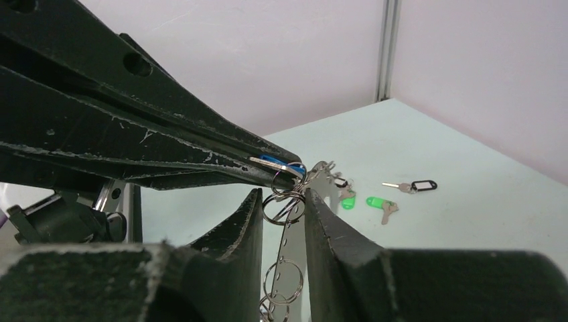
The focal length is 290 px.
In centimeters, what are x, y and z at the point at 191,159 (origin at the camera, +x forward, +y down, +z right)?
(10.8, -0.1, -3.5)

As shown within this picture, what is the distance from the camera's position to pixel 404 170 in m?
0.57

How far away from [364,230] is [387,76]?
1.781ft

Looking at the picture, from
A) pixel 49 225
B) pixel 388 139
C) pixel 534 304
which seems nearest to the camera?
pixel 534 304

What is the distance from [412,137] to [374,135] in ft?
0.28

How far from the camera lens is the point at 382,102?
81.4cm

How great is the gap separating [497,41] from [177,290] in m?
0.69

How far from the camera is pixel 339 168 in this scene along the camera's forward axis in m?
0.59

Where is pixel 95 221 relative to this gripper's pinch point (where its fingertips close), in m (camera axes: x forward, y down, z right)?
(0.223, 0.060, -0.248)

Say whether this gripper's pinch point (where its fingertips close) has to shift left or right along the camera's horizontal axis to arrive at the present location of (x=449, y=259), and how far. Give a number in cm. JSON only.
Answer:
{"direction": "right", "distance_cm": 2.0}

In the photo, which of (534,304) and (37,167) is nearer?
(534,304)

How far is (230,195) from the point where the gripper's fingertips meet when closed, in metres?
0.42

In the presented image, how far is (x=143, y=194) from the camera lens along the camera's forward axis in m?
0.58

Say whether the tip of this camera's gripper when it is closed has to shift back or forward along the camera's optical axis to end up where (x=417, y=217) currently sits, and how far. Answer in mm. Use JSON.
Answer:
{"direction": "forward", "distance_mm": 323}

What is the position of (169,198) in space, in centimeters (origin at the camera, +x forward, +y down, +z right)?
(56.4, 7.2, -22.9)

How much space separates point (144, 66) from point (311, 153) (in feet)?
1.81

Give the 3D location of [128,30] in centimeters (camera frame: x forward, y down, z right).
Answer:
(56.0, -25.8, -31.0)

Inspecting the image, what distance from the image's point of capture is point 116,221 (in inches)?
18.03

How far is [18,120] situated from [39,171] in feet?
0.13

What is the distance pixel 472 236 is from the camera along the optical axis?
1.418 feet

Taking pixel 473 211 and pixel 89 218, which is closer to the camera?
pixel 89 218

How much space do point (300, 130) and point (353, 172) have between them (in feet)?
0.68

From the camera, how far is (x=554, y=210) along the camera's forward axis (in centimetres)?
45.7

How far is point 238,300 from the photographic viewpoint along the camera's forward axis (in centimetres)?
6.6

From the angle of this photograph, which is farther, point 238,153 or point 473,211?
point 473,211

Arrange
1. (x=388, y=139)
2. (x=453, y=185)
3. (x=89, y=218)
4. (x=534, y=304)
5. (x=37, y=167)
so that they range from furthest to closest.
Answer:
(x=388, y=139), (x=453, y=185), (x=89, y=218), (x=37, y=167), (x=534, y=304)

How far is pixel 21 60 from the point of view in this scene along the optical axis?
80 mm
